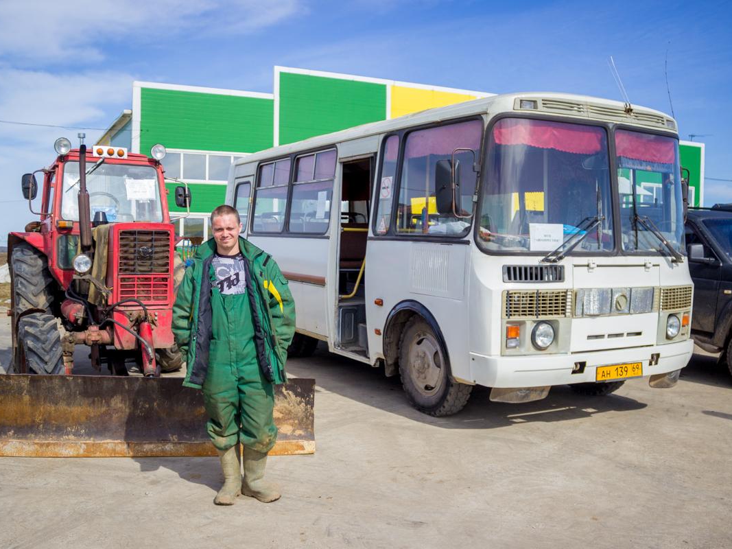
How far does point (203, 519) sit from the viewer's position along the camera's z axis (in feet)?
14.7

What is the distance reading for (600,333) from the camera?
21.3ft

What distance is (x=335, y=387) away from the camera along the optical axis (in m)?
8.54

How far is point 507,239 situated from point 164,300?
3.64m

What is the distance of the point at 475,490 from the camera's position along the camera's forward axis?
16.7ft

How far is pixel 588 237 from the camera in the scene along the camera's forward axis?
6.48 metres

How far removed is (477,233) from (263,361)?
8.08ft

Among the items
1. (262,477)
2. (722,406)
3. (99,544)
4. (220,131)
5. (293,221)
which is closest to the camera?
(99,544)

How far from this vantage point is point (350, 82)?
2459cm

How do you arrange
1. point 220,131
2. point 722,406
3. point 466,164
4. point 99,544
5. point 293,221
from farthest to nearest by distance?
point 220,131 > point 293,221 > point 722,406 > point 466,164 > point 99,544

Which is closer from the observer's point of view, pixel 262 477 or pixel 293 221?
pixel 262 477

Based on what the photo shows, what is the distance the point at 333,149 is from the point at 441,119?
225 centimetres

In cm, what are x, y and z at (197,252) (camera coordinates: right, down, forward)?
(-109, -14, 468)

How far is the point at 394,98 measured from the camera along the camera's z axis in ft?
83.0

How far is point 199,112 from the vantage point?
22.9 m

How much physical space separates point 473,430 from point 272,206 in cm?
503

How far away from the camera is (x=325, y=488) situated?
16.6 feet

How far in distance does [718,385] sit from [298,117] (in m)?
17.6

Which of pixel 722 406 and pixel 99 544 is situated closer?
pixel 99 544

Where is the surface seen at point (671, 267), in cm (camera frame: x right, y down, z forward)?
(291, -7, 697)

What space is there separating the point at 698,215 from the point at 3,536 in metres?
8.66

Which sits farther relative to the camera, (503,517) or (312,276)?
(312,276)

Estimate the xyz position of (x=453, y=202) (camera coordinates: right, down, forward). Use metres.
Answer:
(0.74, -0.61, 6.24)
